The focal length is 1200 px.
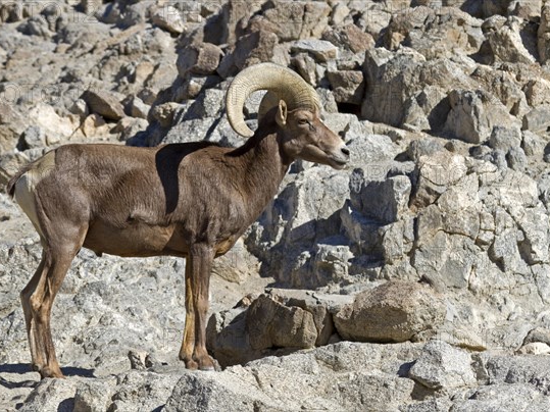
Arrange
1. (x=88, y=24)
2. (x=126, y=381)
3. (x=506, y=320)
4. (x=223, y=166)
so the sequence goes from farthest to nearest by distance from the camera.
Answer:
(x=88, y=24)
(x=506, y=320)
(x=223, y=166)
(x=126, y=381)

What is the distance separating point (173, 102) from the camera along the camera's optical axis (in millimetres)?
26480

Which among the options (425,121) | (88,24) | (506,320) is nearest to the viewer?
(506,320)

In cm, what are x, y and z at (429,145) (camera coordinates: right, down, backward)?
(289, -114, -2258)

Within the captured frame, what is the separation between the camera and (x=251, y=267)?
21216 mm

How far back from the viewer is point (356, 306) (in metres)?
14.9

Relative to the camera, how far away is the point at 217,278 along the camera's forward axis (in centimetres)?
2090

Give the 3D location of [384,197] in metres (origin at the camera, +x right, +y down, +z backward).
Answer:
(1.81, -0.14, -19.96)

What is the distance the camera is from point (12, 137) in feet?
93.1

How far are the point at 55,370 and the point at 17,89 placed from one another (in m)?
21.1

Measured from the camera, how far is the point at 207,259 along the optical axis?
14.9m

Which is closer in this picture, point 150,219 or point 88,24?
point 150,219

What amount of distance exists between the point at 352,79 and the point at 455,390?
515 inches

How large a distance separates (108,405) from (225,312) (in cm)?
419

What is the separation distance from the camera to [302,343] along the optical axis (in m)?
15.4

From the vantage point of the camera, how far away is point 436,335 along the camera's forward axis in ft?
47.8

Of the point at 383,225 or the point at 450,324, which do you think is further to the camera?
the point at 383,225

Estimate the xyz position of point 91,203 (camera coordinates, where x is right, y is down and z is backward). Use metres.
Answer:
(-2.27, -0.03, -14.85)

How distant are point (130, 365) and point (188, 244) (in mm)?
1978

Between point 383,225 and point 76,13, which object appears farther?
point 76,13

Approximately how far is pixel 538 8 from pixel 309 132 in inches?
526

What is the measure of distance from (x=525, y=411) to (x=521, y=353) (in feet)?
12.0

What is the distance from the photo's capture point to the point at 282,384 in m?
13.0
